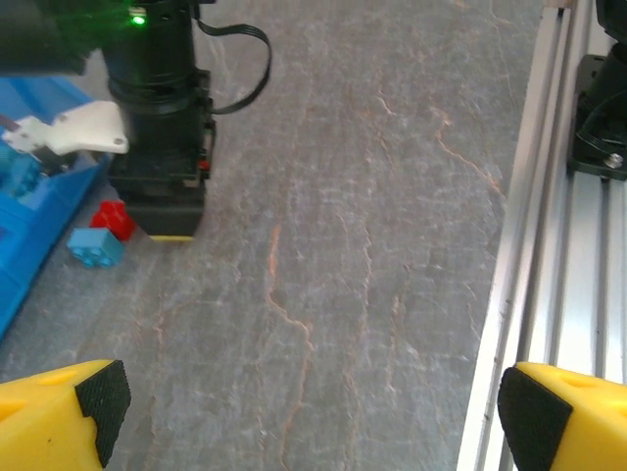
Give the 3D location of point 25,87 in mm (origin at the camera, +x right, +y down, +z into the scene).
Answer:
(-279, -146, 376)

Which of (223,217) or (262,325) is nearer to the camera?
(262,325)

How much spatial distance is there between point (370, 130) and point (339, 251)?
16.4 centimetres

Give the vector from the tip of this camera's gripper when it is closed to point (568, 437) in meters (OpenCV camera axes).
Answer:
(0.047, 0.002, -0.023)

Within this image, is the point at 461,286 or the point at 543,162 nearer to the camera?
the point at 461,286

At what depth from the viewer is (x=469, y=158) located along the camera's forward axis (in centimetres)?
39.4

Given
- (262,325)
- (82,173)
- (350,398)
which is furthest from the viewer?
(82,173)

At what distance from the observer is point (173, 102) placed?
25.0 centimetres

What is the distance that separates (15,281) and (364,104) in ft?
1.28

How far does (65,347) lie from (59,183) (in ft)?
0.47

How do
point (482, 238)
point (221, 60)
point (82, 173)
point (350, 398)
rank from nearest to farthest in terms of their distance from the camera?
point (350, 398)
point (482, 238)
point (82, 173)
point (221, 60)

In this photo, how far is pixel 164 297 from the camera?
328 mm

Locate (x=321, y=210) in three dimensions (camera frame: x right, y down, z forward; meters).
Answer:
(0.013, -0.025, 0.370)

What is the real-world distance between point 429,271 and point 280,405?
16.0cm

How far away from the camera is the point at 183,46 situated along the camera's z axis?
238mm

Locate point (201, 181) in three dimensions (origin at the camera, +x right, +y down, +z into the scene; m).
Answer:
(-0.083, -0.043, 0.298)

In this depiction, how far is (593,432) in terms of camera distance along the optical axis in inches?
2.54

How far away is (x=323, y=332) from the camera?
11.79 inches

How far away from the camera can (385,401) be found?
0.27 m

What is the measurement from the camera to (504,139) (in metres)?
0.41

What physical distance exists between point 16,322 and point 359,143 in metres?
0.36

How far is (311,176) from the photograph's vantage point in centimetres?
39.7

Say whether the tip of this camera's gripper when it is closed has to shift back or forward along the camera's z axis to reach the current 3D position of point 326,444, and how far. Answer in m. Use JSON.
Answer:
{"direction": "forward", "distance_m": 0.161}

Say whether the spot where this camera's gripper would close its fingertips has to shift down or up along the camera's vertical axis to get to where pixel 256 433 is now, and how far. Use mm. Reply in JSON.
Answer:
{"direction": "down", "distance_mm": 99}

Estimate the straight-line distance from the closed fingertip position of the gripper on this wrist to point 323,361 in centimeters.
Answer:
20.1

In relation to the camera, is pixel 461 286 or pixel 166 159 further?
pixel 461 286

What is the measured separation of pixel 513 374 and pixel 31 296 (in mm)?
387
